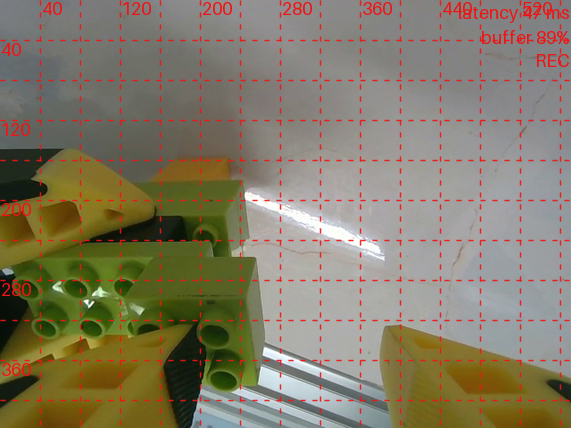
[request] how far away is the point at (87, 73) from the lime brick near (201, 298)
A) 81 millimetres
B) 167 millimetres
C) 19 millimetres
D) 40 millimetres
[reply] B)
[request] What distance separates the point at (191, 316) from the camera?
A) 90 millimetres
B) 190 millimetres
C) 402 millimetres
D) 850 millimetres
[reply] A)
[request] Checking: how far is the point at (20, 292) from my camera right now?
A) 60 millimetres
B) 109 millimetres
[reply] B)
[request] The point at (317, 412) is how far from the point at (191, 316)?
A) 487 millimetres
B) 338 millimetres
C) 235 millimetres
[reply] C)
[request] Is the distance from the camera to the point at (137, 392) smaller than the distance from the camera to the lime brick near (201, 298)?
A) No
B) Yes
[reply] B)
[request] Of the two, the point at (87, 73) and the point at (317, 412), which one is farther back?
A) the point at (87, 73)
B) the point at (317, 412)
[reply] B)
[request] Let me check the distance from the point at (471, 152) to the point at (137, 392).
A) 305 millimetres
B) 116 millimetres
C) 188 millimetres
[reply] C)
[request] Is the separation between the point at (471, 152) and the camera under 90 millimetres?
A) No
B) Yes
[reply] A)
